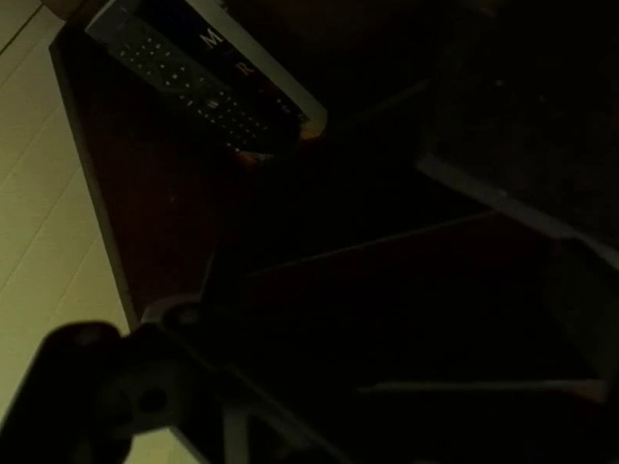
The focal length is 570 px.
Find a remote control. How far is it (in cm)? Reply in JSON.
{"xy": [181, 84], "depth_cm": 45.5}
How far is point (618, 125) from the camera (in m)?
0.241
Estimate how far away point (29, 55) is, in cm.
94.9
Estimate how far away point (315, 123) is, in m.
0.492
